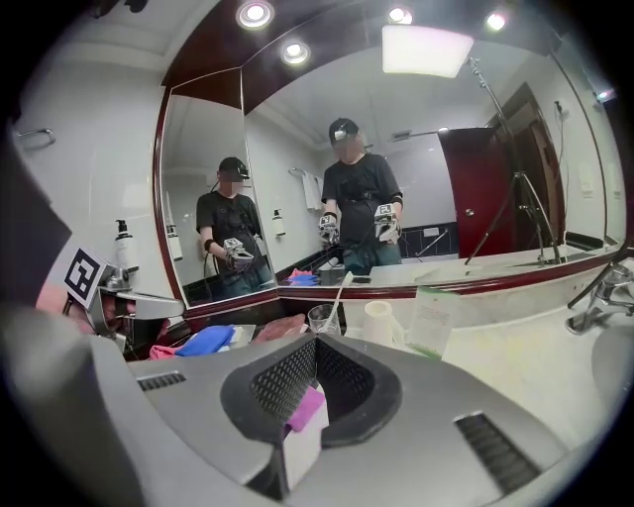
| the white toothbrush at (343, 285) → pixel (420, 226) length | 227.6 cm. |
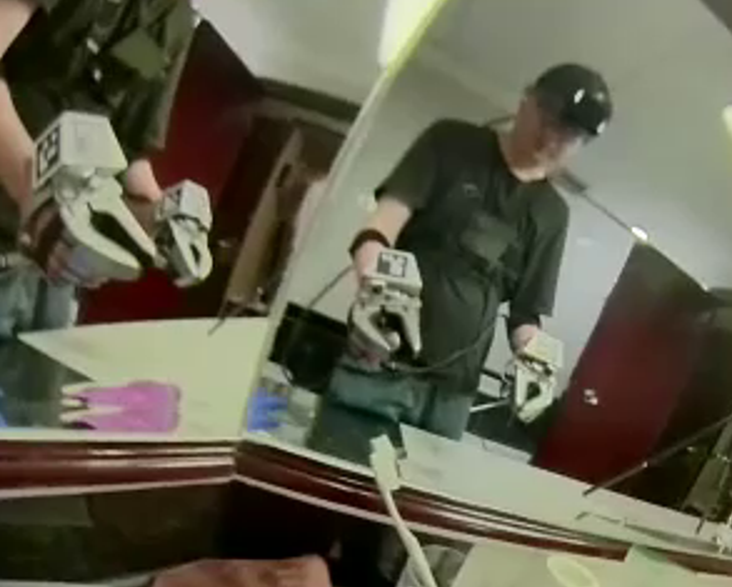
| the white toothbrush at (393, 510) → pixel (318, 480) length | 7.0 cm. |
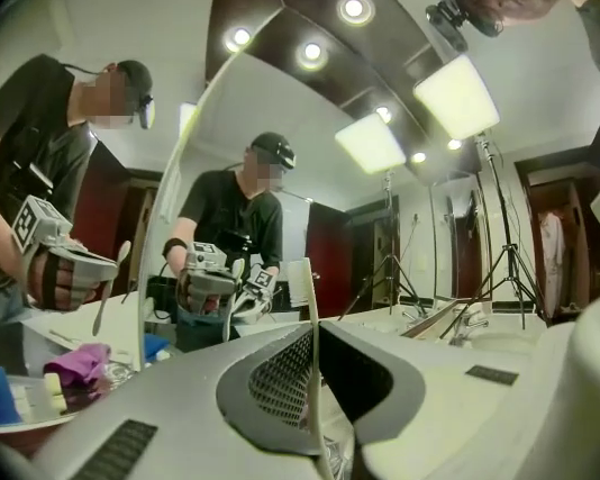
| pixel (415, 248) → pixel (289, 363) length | 174.9 cm. |
